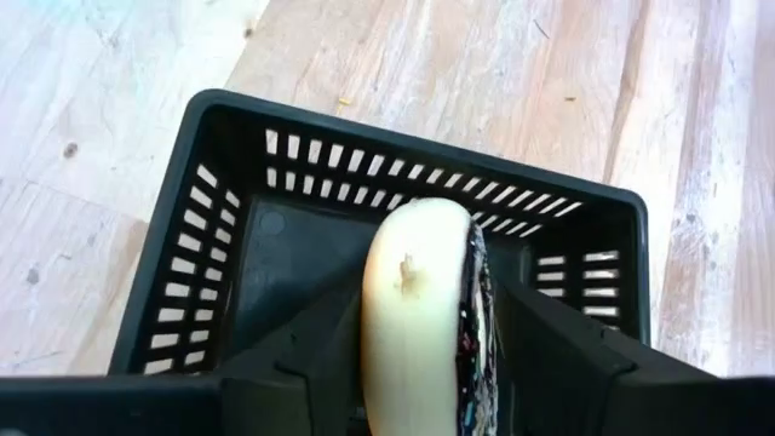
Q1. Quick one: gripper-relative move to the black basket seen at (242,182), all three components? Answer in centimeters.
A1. Left 6.7 centimetres; up 1.8 centimetres; forward 5.0 centimetres

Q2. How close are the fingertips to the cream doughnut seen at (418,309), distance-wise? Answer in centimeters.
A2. Approx. 2.2 centimetres

